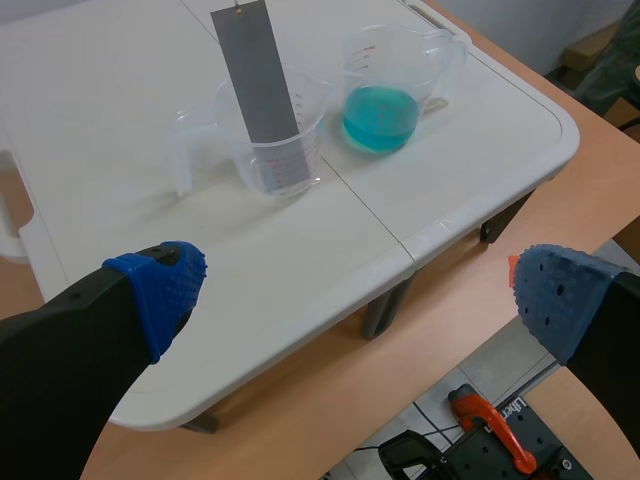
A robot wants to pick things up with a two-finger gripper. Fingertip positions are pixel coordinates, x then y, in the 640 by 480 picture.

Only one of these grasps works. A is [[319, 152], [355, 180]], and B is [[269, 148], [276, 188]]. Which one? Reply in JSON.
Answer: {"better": "B", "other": "finger_hits_object"}

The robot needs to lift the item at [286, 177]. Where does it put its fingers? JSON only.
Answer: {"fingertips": [[225, 152], [325, 144]]}

